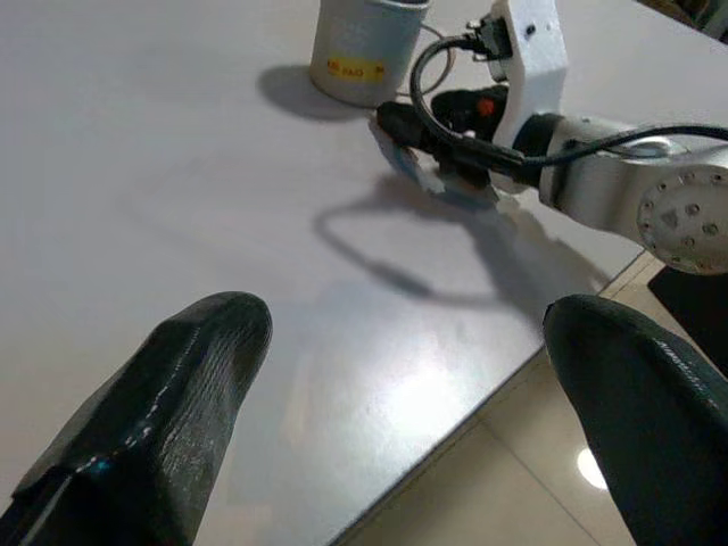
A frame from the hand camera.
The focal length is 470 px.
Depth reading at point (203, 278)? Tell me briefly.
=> About 21.6cm.
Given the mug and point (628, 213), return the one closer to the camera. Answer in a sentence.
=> Point (628, 213) is nearer the lens.
